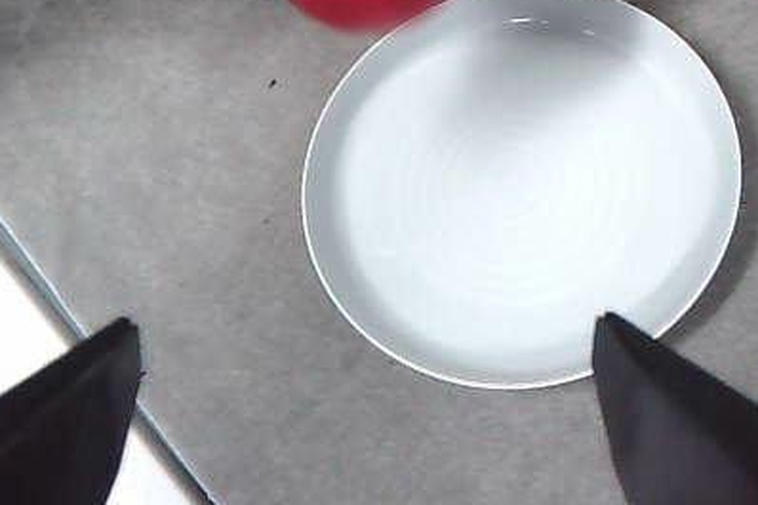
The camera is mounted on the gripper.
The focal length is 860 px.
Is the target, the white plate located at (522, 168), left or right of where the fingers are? Hmm, right.
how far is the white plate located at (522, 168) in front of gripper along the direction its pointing 24.6 cm more.
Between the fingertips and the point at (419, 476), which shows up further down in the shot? In the shot, the point at (419, 476) appears further down.
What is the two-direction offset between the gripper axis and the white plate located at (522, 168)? The gripper should go 6.9 cm to the right and 7.9 cm down.
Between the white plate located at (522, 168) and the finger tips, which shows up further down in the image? In the image, the finger tips appear further down.
